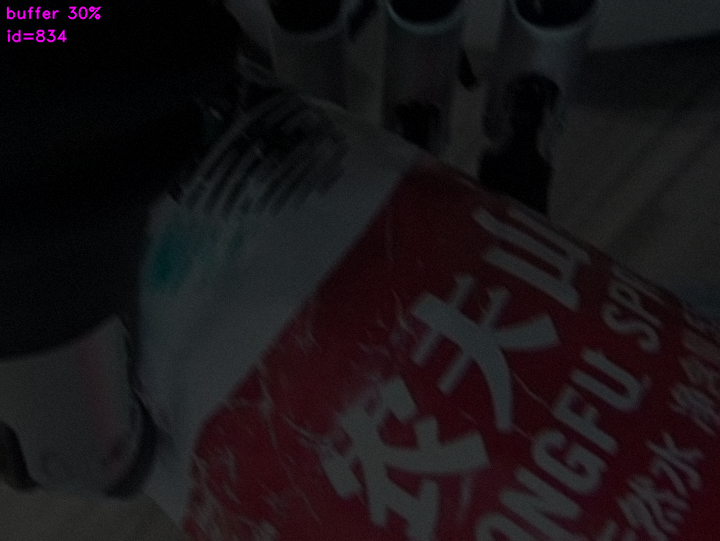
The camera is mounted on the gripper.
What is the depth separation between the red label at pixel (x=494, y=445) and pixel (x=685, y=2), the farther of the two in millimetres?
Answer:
328 millimeters.
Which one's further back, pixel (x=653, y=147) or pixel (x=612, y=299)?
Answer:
Pixel (x=653, y=147).
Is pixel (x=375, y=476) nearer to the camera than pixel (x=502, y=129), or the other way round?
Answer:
Pixel (x=375, y=476).
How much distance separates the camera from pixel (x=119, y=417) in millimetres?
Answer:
81 millimeters.
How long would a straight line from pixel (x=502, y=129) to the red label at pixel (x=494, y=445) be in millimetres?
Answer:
80 millimeters.
